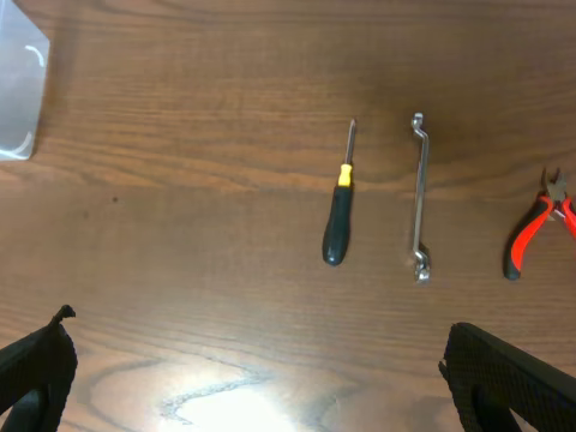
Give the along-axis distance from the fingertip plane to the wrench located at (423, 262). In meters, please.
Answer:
0.235
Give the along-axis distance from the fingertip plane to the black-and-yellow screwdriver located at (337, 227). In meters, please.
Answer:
0.257
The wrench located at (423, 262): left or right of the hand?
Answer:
right
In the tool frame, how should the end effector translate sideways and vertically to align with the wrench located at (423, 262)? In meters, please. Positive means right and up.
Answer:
(0.152, -0.116)
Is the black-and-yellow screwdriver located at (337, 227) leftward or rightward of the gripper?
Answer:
right
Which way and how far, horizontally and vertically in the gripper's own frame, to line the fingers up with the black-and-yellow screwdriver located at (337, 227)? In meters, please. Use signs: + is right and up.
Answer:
(0.075, -0.092)
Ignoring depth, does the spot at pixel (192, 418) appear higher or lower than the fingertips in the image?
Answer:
lower
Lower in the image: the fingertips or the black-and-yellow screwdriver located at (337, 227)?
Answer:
the fingertips
